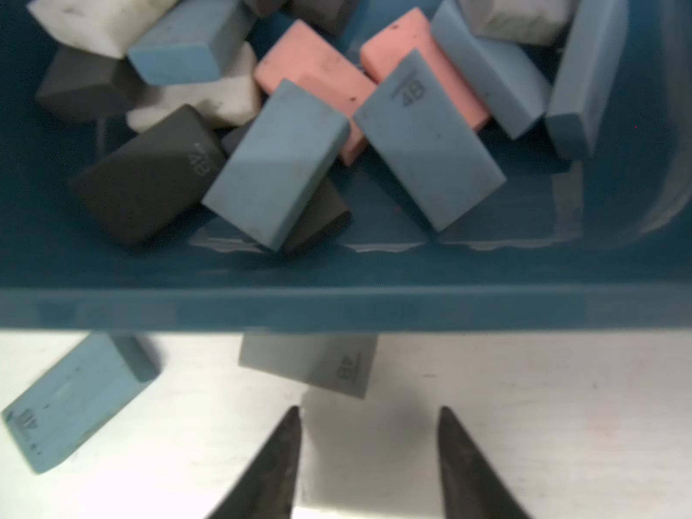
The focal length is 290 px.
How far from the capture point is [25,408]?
0.105 m

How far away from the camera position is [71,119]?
0.327ft

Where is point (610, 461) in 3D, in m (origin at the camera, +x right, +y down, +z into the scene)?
(0.088, 0.062, 0.090)

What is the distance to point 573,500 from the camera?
0.299ft

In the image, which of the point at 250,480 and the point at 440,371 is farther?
the point at 440,371

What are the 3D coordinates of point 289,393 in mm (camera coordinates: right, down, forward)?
(-19, 44, 104)

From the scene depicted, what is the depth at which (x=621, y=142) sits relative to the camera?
0.307ft

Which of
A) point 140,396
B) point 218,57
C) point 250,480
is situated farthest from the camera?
point 140,396

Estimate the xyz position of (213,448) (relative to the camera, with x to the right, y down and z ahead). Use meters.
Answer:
(-0.046, 0.062, 0.106)

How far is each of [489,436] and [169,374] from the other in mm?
114

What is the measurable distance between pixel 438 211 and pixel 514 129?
0.033 meters

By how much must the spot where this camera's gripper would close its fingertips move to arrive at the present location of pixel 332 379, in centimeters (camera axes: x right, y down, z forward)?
(-1.1, -1.2, 0.5)

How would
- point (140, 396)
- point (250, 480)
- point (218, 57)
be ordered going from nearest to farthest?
1. point (250, 480)
2. point (218, 57)
3. point (140, 396)

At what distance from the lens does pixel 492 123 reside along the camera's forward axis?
0.099 m

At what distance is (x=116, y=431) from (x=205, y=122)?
0.351 feet

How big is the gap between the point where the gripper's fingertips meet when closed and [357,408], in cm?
0.7

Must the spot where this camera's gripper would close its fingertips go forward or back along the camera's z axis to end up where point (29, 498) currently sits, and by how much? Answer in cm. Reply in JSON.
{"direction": "forward", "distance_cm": 1.8}

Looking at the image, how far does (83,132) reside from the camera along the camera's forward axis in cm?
11.0

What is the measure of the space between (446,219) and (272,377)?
0.078m

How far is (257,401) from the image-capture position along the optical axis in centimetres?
10.5

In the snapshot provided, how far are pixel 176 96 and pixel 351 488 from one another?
0.138 metres

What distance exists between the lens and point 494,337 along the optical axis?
0.321 ft

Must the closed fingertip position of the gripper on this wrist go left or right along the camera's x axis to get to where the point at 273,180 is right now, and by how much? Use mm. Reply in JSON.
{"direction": "left", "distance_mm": 28}

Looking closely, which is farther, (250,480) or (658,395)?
(658,395)

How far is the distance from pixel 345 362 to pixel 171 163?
8.3cm

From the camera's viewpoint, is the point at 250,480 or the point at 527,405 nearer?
the point at 250,480

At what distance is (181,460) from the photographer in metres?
0.107
